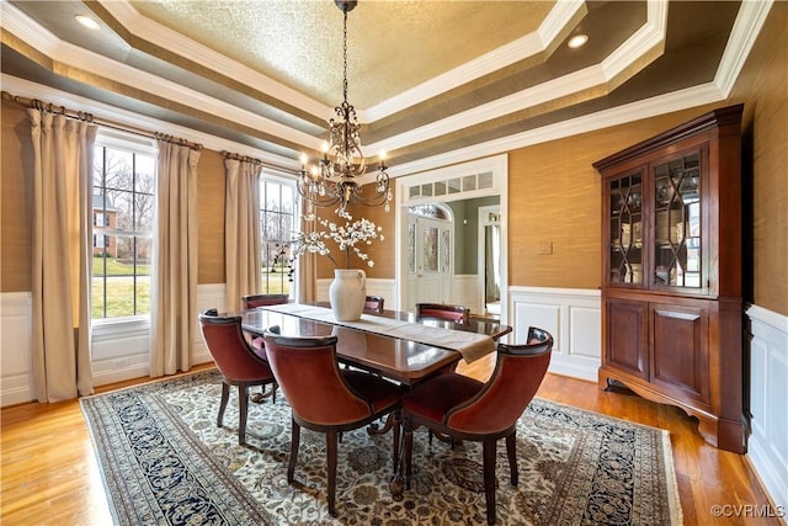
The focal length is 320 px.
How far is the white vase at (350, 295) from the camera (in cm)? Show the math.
Edges: (347, 269), (347, 321)
True size ≈ 39.6 cm
Size in the image = 321 - 269 = 52 px
Depth = focal length · true size / size in the image = 320 · 39.6 / 52 = 243.7 cm
